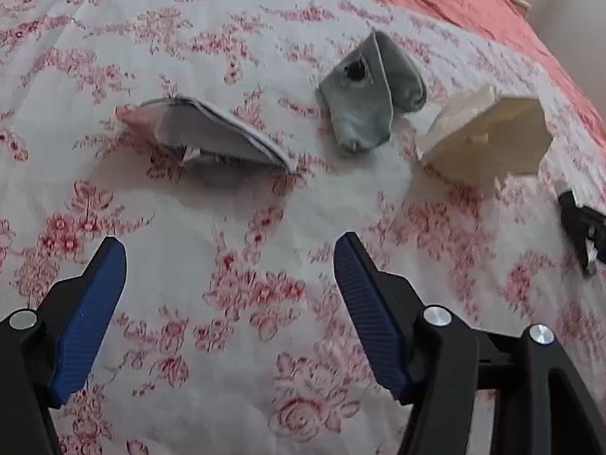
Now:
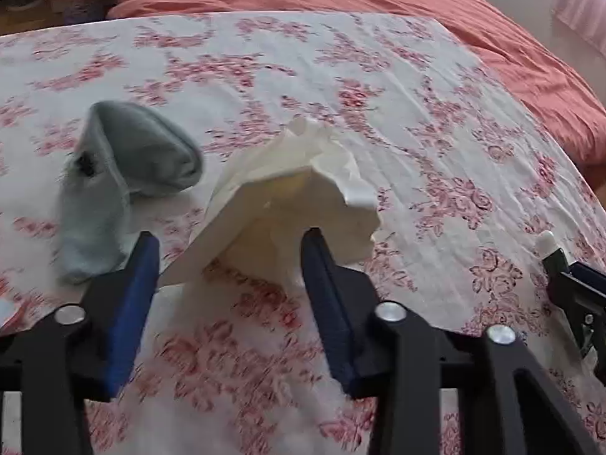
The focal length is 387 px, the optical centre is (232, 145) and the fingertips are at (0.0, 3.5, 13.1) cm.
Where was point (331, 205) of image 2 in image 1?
[534, 133]
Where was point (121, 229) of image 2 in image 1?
[386, 121]
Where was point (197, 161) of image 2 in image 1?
[423, 95]
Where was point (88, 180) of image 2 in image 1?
[354, 83]
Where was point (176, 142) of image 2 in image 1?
[417, 77]
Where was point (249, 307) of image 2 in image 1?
[454, 199]
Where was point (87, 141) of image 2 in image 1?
[360, 55]
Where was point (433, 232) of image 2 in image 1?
[545, 194]
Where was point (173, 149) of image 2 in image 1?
[415, 81]
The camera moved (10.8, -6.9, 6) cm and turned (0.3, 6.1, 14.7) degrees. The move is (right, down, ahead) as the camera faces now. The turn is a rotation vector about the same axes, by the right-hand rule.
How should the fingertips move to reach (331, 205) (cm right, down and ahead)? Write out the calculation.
In image 1: (534, 133)
Lens distortion: too large to triangulate
Depth: about 11.9 cm
Right of the camera: about 3.2 cm
Down from the camera: about 1.9 cm
Offset = (right, down, depth) - fingertips = (3.2, 1.9, 11.9) - (0.0, 3.5, 13.1) = (3.2, -1.6, -1.2) cm
Between the fingers? no
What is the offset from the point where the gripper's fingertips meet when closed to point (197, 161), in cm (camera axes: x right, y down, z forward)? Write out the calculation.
In image 1: (423, 95)
Lens distortion: too large to triangulate
Depth: about 19.1 cm
Right of the camera = (x - centre x) * depth / focal length = (197 - 232) * 19.1 / 387 = -1.7 cm
Down from the camera = (y - centre y) * depth / focal length = (161 - 145) * 19.1 / 387 = 0.8 cm
Offset = (right, down, depth) - fingertips = (-1.7, 0.8, 19.1) - (0.0, 3.5, 13.1) = (-1.7, -2.7, 6.0) cm
Between the fingers? no
